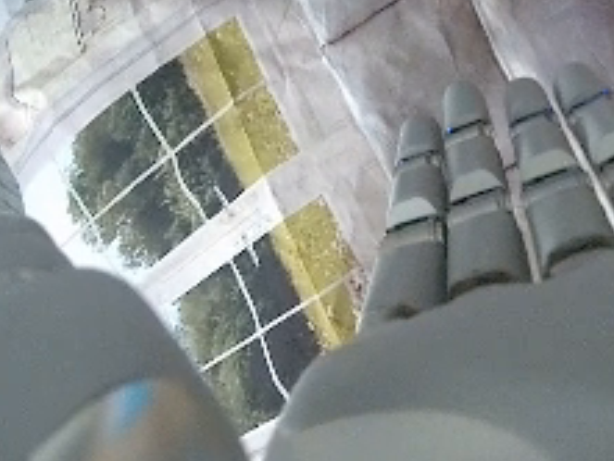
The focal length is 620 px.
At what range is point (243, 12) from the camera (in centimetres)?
61.6

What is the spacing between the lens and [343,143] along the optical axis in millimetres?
572

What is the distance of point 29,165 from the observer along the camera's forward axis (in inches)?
29.11

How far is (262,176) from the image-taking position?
0.596 metres

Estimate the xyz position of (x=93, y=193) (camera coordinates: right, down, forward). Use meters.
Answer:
(-0.214, -0.041, 0.698)

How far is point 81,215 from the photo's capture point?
2.341ft

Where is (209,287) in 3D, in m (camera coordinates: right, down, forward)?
(-0.090, 0.048, 0.662)

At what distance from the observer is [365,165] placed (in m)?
0.570

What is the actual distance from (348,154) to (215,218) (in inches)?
5.85

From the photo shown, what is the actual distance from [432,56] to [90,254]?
0.412 metres

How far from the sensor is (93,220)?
708mm

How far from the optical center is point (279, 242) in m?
0.598

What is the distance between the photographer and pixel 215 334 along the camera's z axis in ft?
2.188

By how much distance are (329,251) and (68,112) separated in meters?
0.312

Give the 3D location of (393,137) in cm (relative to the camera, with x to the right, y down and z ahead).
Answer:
(8.2, -8.0, 56.5)
